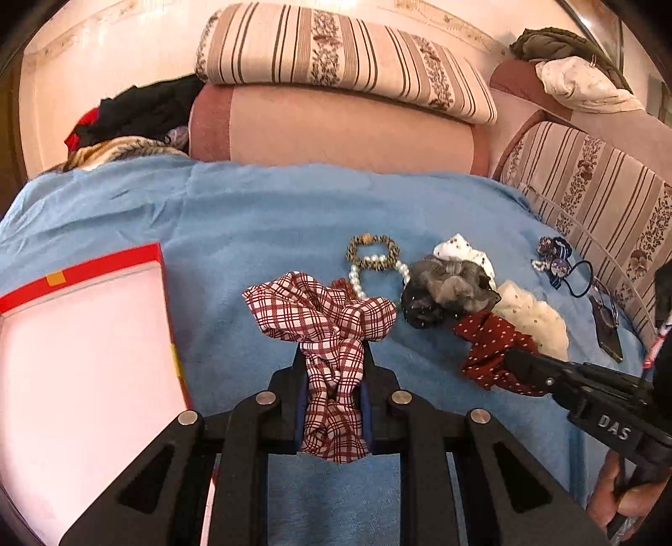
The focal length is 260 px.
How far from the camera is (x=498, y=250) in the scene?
0.361 m

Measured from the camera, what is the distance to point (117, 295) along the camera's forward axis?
178 millimetres

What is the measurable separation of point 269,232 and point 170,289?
0.415 ft

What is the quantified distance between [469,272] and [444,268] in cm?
3.2

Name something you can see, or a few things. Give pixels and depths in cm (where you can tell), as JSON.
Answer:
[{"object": "red-and-white checked scrunchie", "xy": [323, 315], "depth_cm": 10.3}, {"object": "bow", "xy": [558, 262]}, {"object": "striped cushion", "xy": [596, 209]}, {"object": "red-rimmed box", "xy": [84, 269]}, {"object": "pink bolster", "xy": [336, 125], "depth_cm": 48.4}, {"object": "grey scrunchie", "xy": [444, 289], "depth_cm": 18.8}]

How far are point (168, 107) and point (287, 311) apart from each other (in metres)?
0.682

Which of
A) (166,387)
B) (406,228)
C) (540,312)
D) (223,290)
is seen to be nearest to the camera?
(166,387)

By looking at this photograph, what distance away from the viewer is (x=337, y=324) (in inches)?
4.33

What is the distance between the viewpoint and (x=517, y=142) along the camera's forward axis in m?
0.564

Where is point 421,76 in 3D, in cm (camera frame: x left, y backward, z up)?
(-19.9, -42.7, 46.8)

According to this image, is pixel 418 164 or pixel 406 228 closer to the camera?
pixel 406 228

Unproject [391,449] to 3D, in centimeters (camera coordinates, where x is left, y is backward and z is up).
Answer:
(-1.7, -6.4, -5.0)

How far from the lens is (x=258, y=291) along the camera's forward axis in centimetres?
10.3

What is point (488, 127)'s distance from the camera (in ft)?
1.993

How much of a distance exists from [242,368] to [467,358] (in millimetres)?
161

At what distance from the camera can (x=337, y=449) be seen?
0.282ft

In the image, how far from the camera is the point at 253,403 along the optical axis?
0.245ft

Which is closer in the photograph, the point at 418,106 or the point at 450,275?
the point at 450,275
